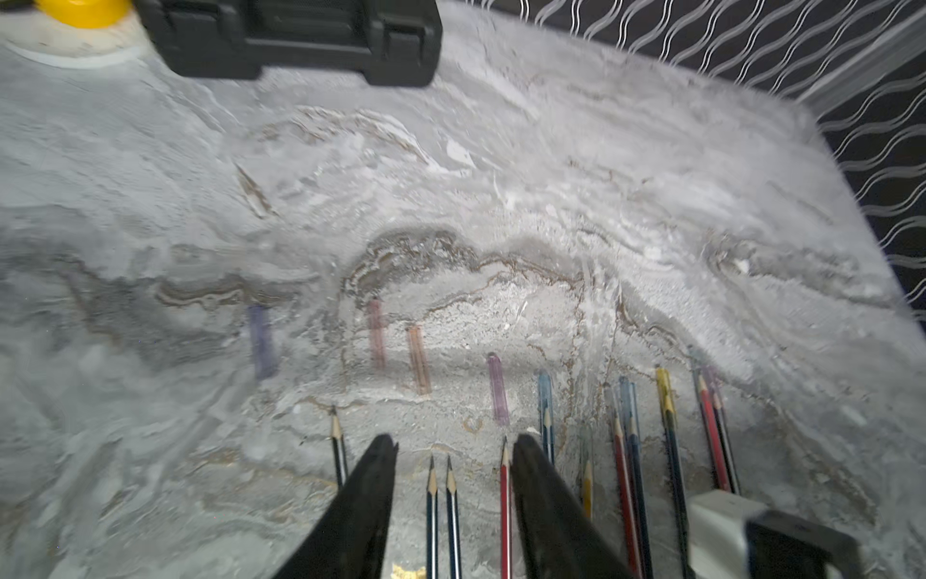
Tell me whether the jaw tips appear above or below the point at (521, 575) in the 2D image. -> above
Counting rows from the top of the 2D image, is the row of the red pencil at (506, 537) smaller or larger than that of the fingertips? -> larger
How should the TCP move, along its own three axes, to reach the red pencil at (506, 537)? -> right: 3.5 centimetres, down: 16.0 centimetres and forward: 5.8 centimetres
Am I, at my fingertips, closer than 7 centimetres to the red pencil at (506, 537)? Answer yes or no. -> no
